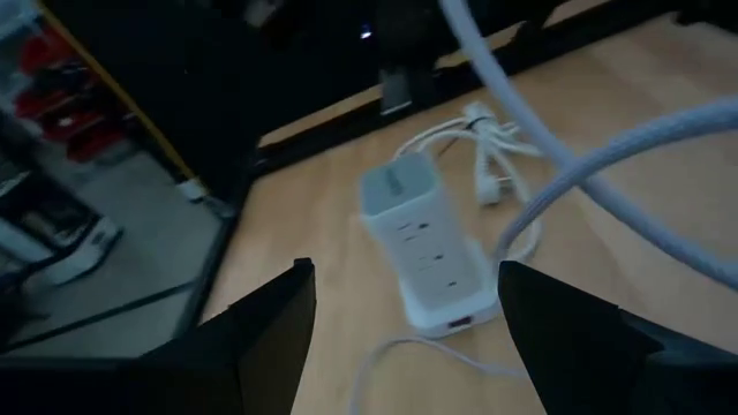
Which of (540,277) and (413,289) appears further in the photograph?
(413,289)

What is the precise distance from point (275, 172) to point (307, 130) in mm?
106

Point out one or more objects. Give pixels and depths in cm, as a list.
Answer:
- power tower (421, 235): 27.4 cm

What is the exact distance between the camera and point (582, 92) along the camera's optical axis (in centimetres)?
50.0

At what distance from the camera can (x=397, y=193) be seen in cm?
26.9

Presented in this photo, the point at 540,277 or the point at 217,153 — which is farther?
the point at 217,153

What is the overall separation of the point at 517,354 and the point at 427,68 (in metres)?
0.47

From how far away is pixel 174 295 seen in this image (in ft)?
7.05

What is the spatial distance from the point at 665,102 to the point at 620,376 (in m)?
0.49

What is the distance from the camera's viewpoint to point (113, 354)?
6.525ft

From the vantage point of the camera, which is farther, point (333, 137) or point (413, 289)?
point (333, 137)

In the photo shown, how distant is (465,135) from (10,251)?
3.46 m

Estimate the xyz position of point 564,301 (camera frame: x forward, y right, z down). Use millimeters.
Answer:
(77, 40, 19)

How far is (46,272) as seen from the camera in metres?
2.79

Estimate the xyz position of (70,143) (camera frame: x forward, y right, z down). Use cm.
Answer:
(381.6, -310.9, -70.0)

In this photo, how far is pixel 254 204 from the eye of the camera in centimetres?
66.2

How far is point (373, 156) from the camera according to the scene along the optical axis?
608 millimetres

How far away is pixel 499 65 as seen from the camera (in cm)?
60.7
